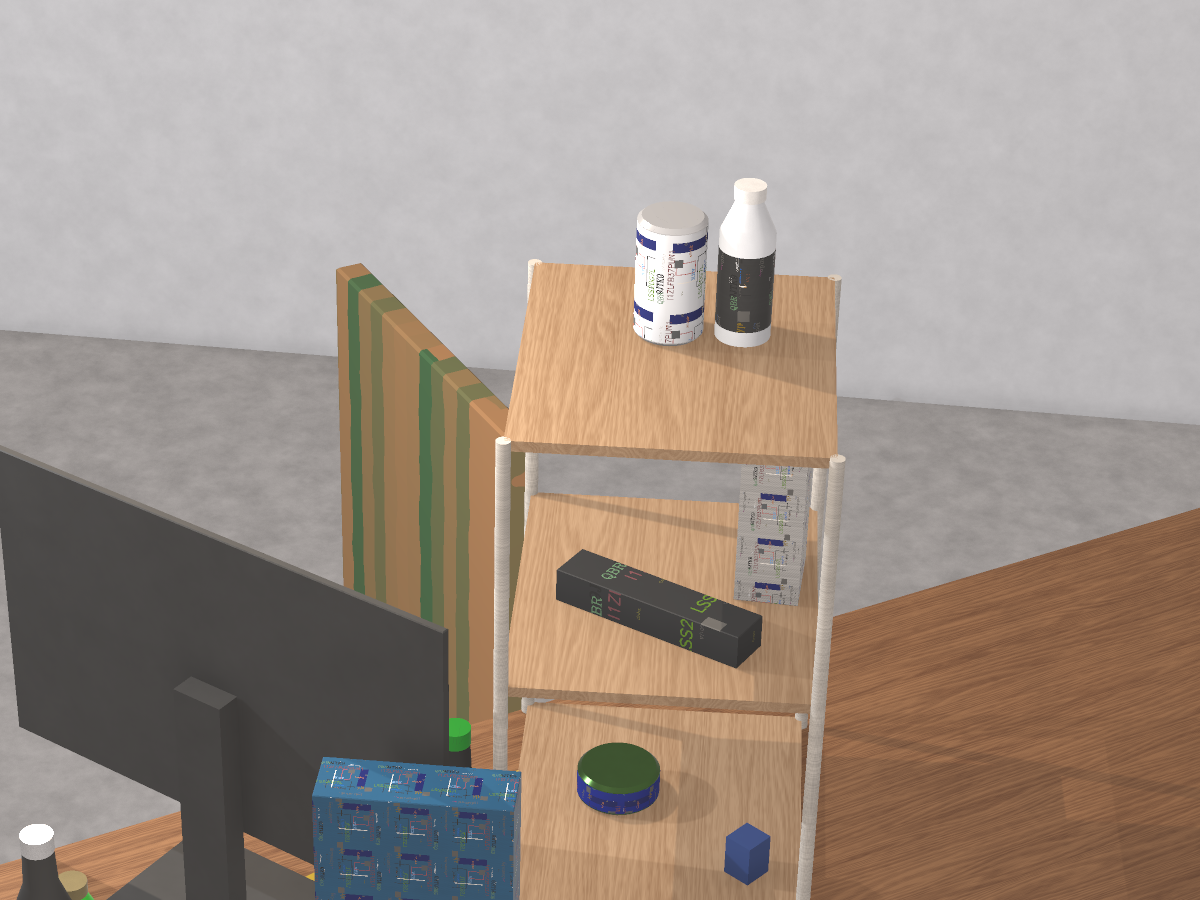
[INFO] the can at <618, 778> distance from lens (meters): 2.94
[INFO] the box at <659, 608> camera depth (meters): 2.74
[INFO] range the box at <659, 608> to the can at <618, 778> (meters): 0.28
[INFO] point <319, 195> camera depth (meters): 5.51
[INFO] point <844, 787> or point <544, 159> farther away: point <544, 159>
[INFO] point <574, 891> camera depth (meters): 2.84
[INFO] d(point <622, 255>, point <123, 501>) (meters): 2.94
[INFO] deeper of point <123, 501> and point <622, 255>: point <622, 255>
